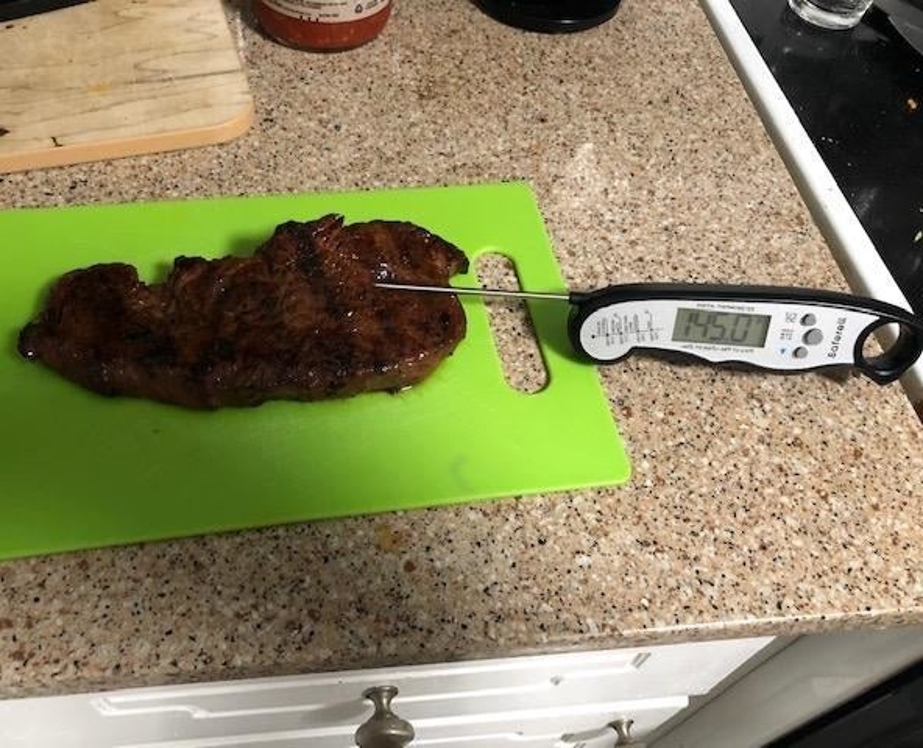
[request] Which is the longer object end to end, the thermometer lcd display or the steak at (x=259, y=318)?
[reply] steak
